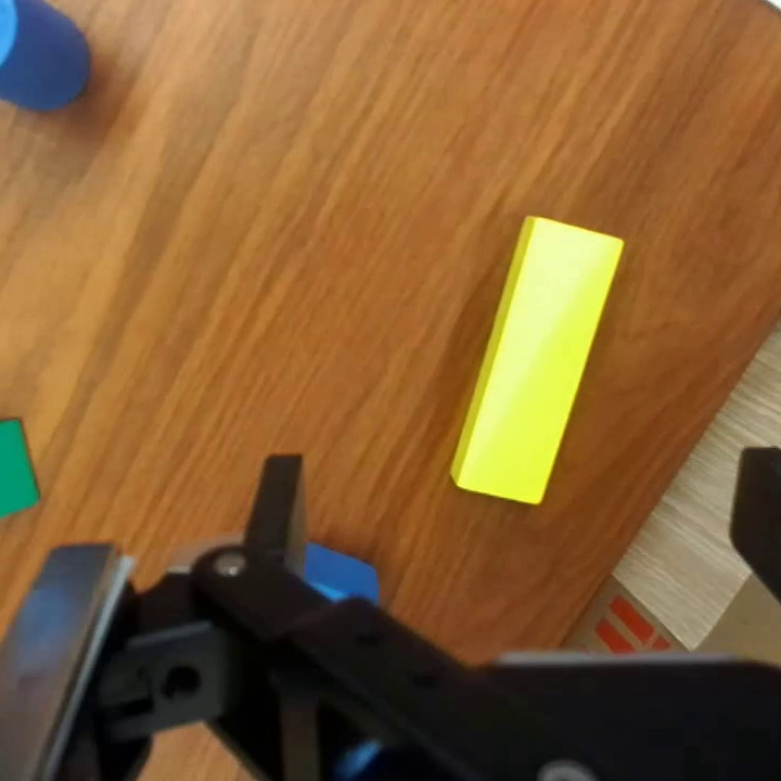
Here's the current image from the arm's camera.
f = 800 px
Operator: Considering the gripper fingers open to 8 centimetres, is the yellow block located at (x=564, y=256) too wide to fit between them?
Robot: No
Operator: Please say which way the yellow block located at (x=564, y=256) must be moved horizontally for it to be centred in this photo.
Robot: Left
